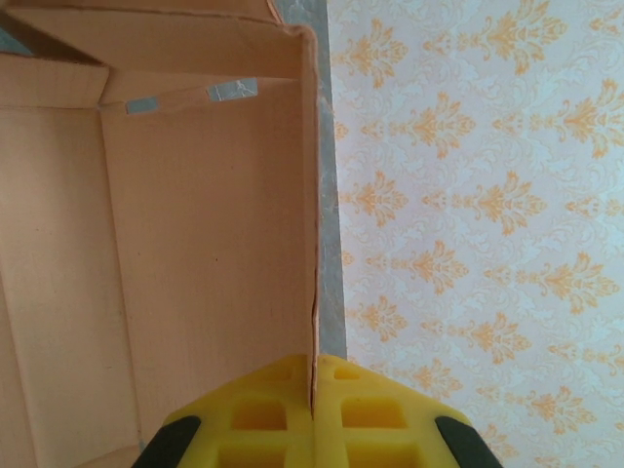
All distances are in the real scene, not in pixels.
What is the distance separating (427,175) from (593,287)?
179 millimetres

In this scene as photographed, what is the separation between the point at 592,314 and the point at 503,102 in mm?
210

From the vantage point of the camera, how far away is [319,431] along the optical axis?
0.198 ft

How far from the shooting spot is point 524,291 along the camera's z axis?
1.207 ft

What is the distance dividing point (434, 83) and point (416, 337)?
0.272 metres

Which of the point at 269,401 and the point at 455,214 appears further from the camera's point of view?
the point at 455,214

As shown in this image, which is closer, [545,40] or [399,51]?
[545,40]

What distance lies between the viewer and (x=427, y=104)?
356mm

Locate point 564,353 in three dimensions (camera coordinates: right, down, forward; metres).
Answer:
(0.242, 0.120, 0.369)

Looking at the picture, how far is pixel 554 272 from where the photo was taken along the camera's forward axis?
351mm

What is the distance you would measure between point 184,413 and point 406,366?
0.429 m

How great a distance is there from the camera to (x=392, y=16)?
1.133 ft

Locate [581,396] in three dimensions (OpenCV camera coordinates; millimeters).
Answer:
(263, 164, 374)

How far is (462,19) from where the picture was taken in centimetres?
32.3

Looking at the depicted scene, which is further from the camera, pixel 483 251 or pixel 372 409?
pixel 483 251

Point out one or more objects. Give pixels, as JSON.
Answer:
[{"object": "box wall", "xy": [210, 253]}]

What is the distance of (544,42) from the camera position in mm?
304

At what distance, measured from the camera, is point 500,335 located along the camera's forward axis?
391 mm
